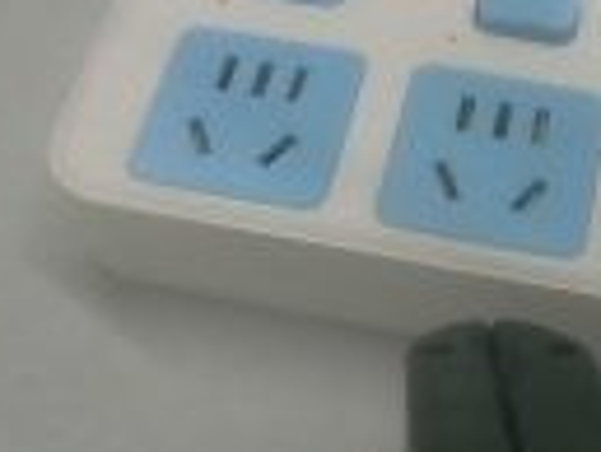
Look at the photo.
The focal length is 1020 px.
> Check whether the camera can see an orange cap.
No
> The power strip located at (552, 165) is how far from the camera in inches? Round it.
Approx. 7 inches
